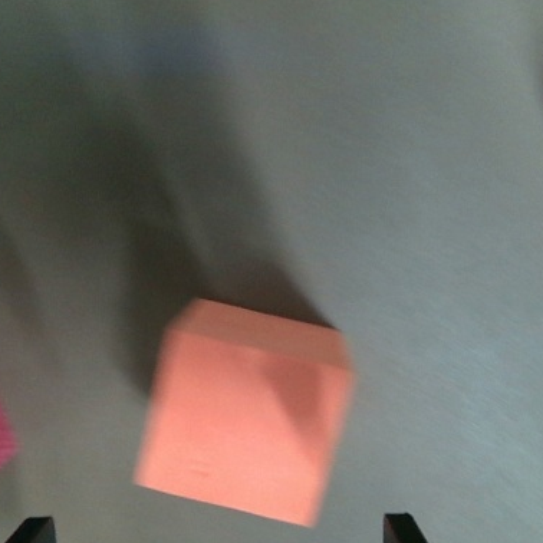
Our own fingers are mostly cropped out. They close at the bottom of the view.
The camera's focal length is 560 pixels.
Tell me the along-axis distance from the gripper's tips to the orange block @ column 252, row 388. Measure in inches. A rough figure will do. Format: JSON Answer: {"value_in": 1}
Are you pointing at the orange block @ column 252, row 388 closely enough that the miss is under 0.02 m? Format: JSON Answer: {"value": false}
